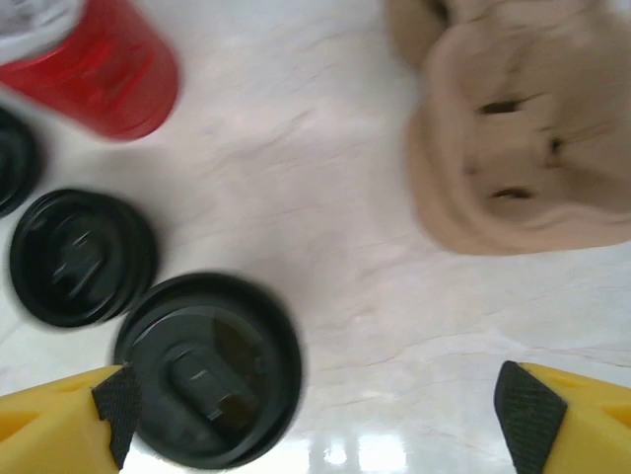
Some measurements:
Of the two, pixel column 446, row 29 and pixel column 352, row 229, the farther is pixel column 352, row 229.
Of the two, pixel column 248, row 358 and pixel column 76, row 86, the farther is pixel column 76, row 86.
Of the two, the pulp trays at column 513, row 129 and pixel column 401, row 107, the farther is pixel column 401, row 107.
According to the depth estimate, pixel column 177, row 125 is 0.286 metres from the camera.
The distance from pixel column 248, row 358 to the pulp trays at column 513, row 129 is 0.175 metres.
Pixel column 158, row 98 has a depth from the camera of 0.259 metres.
